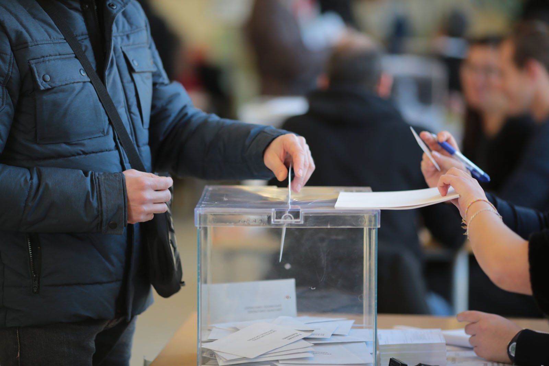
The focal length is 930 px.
**So how long's the black jacket cuff @ (112, 202)?
(1) 0.19 m
(2) 0.06 m
(3) 0.11 m**
(3)

**So how long's the blue ballpoint pen @ (464, 160)?
(1) 0.27 m
(2) 0.15 m**
(2)

**So how long's the ballot box lid @ (280, 207)?
(1) 0.33 m
(2) 0.46 m**
(1)

**Estimate how far from the lens the ballot box lid @ (280, 207) is.
(1) 1.69 m
(2) 0.52 m
(3) 3.04 m
(4) 0.93 m**
(1)

**Judging by the image, how wide do you think the quilted jacket sleeve @ (202, 137) is?
(1) 0.15 m
(2) 0.31 m**
(1)

**Give me the direct distance from the black jacket cuff @ (112, 202) to the ballot box lid @ (280, 207).
(1) 0.46 m
(2) 0.30 m**
(2)

**Determine the distance from the quilted jacket sleeve @ (202, 137) to the blue ballpoint pen @ (464, 160).
(1) 0.55 m
(2) 0.34 m
(3) 0.87 m
(4) 0.22 m**
(1)

